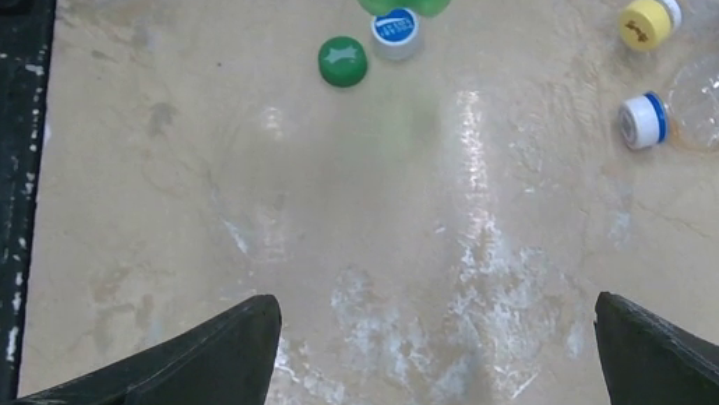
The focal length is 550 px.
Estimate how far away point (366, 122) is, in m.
0.337
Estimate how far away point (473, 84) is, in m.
0.345
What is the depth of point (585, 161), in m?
0.336
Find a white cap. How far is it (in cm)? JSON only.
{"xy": [397, 30], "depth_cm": 33.5}
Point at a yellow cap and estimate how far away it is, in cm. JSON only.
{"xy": [645, 23], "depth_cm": 31.1}
